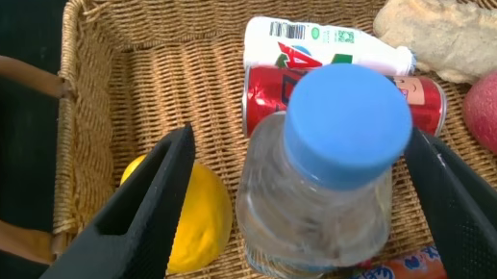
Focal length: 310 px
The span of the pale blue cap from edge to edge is 1.2 inches.
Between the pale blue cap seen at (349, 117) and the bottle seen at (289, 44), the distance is 7.7 inches.
